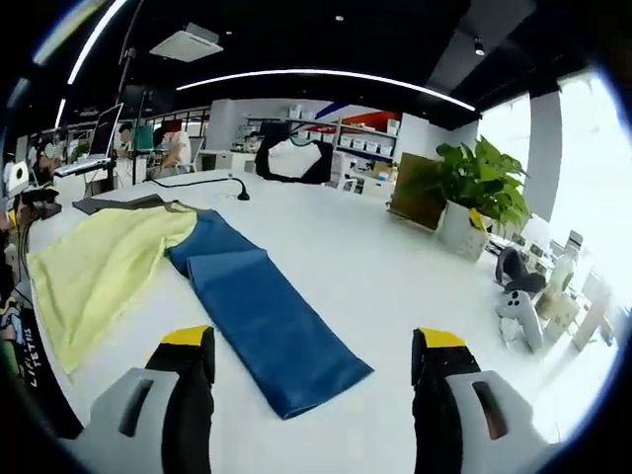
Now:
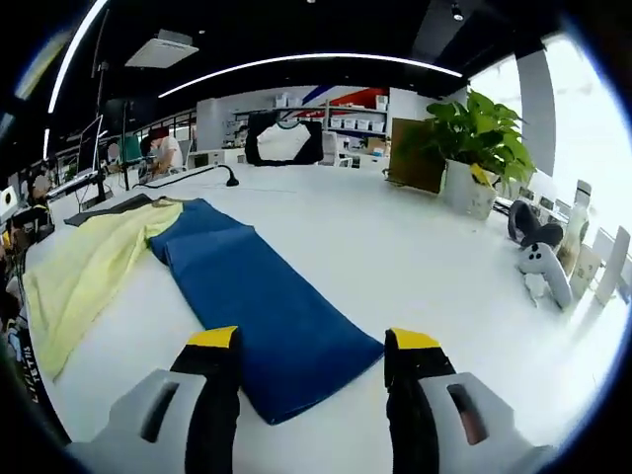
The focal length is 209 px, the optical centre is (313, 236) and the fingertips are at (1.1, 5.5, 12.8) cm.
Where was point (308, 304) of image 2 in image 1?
[312, 329]
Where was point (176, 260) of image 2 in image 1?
[197, 276]
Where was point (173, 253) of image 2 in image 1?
[195, 269]
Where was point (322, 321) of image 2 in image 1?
[323, 344]
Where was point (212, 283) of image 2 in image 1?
[231, 303]
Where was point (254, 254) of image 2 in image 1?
[266, 279]
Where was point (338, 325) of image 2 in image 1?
[336, 348]
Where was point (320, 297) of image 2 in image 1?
[323, 324]
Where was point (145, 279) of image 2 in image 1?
[166, 290]
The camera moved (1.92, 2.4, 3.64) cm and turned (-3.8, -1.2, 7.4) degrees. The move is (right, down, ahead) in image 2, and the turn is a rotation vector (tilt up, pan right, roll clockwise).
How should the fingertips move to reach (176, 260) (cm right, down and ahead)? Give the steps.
In image 1: (197, 276)
Lens distortion: too large to triangulate
Depth by eye ~ 18.9 cm
Right of the camera ~ -14.8 cm
Down from the camera ~ 2.6 cm
From the fingertips = (right, down, depth) - fingertips = (-14.8, 2.6, 18.9) - (1.1, 5.5, 12.8) = (-15.9, -2.9, 6.1) cm
If I closed now, would that point be between the fingertips? no
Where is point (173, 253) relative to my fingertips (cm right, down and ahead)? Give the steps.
In image 1: (195, 269)
Lens distortion: too large to triangulate
Depth by eye ~ 19.0 cm
Right of the camera ~ -15.3 cm
Down from the camera ~ 1.8 cm
From the fingertips = (right, down, depth) - fingertips = (-15.3, 1.8, 19.0) - (1.1, 5.5, 12.8) = (-16.4, -3.7, 6.2) cm
If I closed now, would that point be between the fingertips? no
